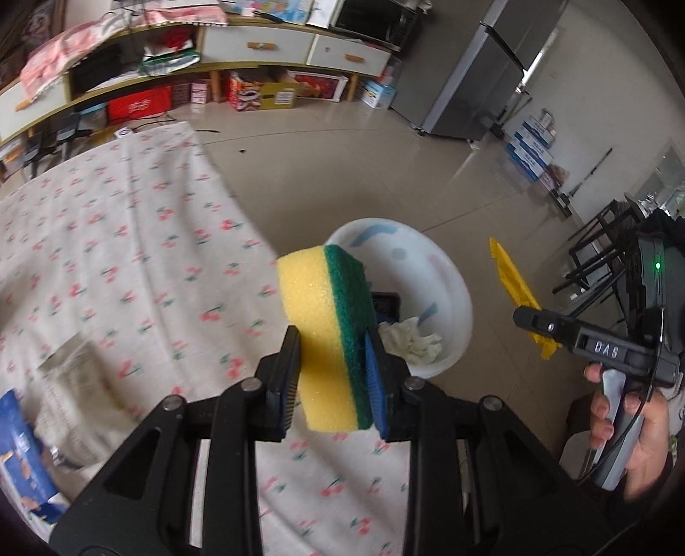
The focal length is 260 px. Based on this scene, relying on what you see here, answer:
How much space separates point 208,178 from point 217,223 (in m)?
0.069

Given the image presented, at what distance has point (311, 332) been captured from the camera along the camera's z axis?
0.107 meters

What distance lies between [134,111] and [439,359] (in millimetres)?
1234

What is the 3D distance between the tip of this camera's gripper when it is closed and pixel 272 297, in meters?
0.087

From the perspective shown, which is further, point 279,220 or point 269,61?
point 269,61

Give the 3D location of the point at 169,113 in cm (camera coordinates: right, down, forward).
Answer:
(-66.3, -63.6, 78.5)

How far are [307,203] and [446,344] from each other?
1.846ft

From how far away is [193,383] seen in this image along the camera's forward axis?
145 mm

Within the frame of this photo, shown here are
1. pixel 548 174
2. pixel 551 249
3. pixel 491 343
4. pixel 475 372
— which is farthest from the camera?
pixel 548 174

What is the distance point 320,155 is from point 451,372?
806 millimetres

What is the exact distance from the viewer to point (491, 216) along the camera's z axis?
1.098 meters

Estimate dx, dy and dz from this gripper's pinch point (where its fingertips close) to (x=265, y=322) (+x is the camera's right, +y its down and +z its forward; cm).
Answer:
(-4.9, 0.5, 6.0)

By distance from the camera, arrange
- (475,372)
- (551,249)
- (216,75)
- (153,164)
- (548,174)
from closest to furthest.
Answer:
(153,164) < (475,372) < (216,75) < (551,249) < (548,174)

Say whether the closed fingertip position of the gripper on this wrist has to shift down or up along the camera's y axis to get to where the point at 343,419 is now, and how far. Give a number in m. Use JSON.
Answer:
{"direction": "down", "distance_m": 0.027}

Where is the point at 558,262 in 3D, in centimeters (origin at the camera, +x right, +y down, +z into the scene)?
(143.0, -4.2, 120.6)

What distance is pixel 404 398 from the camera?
7.1cm

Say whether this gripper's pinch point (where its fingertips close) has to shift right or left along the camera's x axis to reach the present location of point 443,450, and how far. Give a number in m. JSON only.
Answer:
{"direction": "right", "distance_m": 0.027}

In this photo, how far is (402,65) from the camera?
3.822 feet

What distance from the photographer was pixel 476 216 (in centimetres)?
103.5

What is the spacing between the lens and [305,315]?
10.9 cm

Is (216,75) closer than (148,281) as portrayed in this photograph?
No

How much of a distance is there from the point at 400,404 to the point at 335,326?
0.043 metres

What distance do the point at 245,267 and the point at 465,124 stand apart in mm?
1798

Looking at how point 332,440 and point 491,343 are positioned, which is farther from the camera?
point 491,343

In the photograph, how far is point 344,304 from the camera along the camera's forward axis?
10.6 cm

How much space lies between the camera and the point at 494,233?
3.333 feet

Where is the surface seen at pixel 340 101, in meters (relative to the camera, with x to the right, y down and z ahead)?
(0.047, -0.927, 1.246)
